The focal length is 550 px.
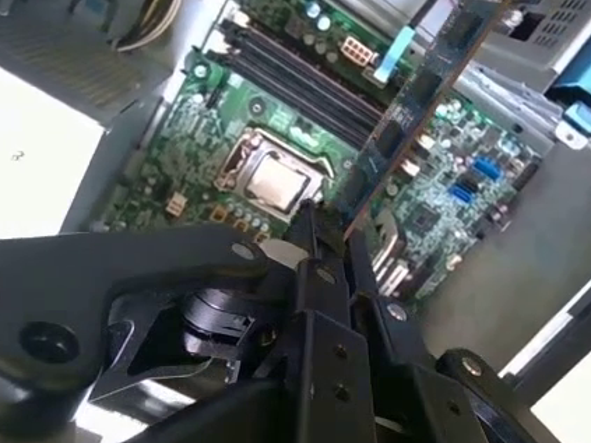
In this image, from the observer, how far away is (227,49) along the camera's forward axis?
35.8 centimetres

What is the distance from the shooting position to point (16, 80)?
239 millimetres

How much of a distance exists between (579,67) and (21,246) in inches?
9.47

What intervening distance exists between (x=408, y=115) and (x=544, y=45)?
160 mm

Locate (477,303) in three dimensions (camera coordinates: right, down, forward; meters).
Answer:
(0.128, 0.058, 0.383)

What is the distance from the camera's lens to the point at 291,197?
1.333 feet

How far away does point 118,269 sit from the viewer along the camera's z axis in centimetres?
8.9

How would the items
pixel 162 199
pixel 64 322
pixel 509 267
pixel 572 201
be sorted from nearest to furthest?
pixel 64 322
pixel 572 201
pixel 509 267
pixel 162 199

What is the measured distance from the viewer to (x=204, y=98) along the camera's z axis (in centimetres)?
38.3

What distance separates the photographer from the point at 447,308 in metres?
0.413

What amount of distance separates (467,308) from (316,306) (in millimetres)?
310

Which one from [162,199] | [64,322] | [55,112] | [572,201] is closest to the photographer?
[64,322]

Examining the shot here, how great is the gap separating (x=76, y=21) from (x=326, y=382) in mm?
354

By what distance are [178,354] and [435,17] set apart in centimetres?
33.7

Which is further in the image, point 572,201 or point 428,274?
point 428,274

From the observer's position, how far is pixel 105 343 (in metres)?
0.074

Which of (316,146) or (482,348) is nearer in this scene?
(482,348)

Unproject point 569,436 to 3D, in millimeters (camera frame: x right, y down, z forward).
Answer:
(272, 213, 522)

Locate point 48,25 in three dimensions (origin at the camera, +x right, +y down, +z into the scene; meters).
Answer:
(-0.142, -0.112, 0.328)

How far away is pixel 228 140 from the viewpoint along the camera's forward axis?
395 millimetres

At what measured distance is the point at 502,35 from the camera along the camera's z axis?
32.8 cm

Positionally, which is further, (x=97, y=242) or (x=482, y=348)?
(x=482, y=348)

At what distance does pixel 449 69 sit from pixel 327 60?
0.744 ft
